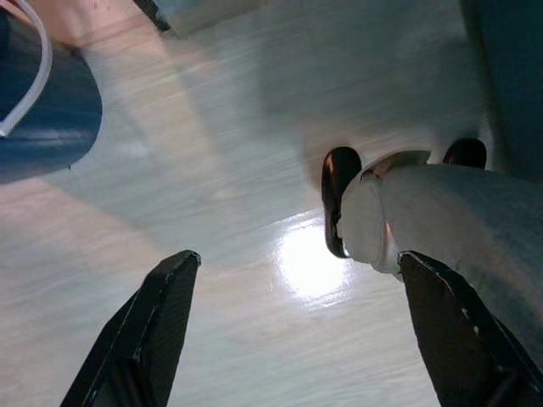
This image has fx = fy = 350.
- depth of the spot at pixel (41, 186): 627 mm
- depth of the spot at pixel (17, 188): 629 mm
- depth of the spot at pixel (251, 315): 667 mm
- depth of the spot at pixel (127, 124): 605 mm
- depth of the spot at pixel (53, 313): 669 mm
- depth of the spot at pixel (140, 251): 642 mm
